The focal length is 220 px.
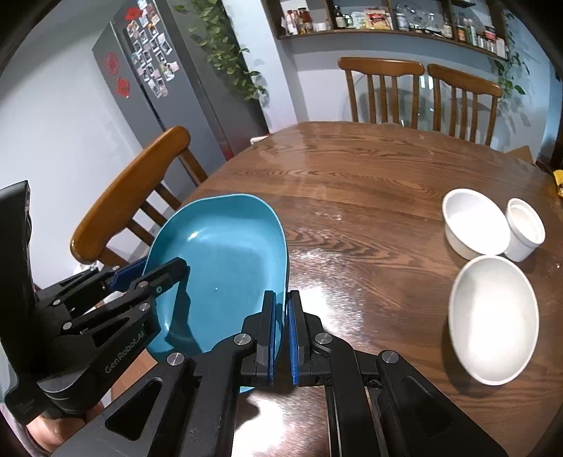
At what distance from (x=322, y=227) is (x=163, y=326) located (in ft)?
0.777

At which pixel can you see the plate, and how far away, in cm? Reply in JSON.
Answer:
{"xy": [218, 267], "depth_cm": 15.2}

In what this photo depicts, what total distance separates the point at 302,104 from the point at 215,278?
139.5 centimetres

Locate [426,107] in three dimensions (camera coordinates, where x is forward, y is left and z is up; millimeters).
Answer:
(824, -810, 734)

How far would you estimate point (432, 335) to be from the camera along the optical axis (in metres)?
0.175

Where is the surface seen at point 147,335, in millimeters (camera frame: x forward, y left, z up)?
(88, 68, -49)

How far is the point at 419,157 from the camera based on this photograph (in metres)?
0.350

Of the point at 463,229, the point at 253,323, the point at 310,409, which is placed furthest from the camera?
the point at 463,229

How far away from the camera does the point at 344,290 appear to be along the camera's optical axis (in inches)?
9.41

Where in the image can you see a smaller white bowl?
(472, 229)

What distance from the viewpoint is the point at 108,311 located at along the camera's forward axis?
0.088m

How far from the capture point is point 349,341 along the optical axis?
0.661ft

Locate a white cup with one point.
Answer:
(524,229)

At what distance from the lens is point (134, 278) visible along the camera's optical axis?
5.68 inches

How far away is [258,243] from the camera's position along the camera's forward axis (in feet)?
0.494

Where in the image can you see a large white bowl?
[493, 320]

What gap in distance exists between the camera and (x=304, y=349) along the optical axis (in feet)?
0.236

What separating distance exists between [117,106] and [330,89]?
1.499m

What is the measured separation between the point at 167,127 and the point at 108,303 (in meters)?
1.340

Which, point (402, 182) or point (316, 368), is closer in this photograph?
point (316, 368)

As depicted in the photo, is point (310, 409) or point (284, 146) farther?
point (284, 146)
